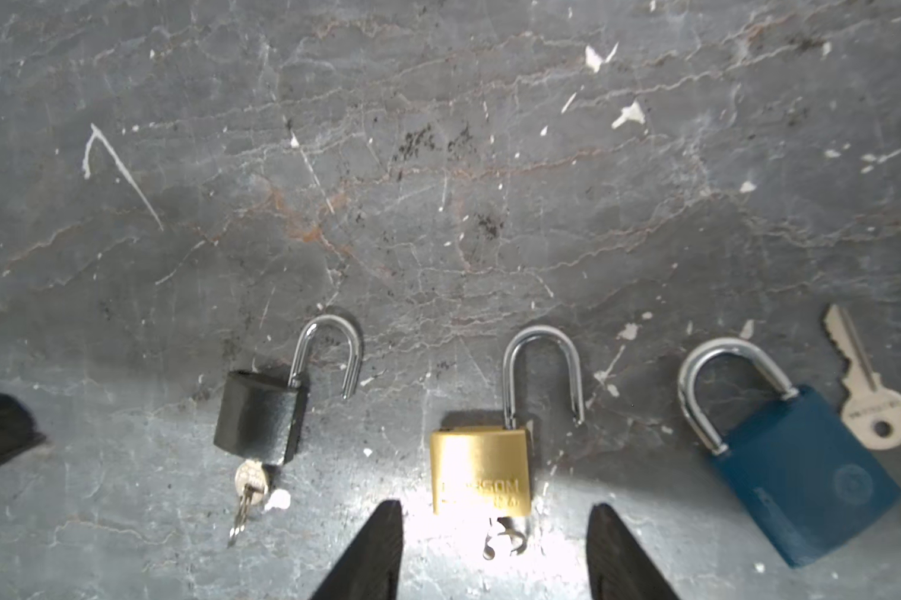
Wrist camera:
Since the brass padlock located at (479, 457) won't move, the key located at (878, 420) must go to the left in the image to meet it.
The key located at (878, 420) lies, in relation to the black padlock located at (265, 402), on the right side of it in the image.
